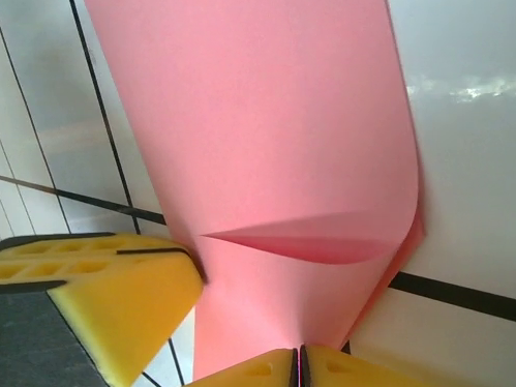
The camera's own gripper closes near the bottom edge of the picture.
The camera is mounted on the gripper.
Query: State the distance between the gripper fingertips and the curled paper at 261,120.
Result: Around 56 millimetres
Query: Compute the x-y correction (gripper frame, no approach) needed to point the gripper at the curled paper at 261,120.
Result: Left by 9 millimetres, up by 51 millimetres
